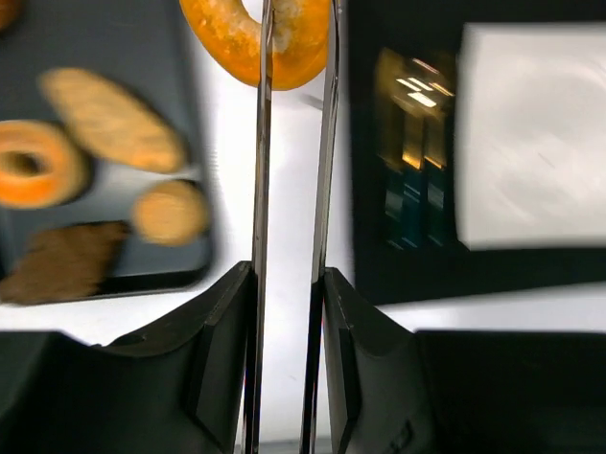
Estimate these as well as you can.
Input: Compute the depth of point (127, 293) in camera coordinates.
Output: roughly 388mm
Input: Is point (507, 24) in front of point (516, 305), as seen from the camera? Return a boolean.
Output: true
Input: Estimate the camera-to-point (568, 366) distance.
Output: roughly 32mm
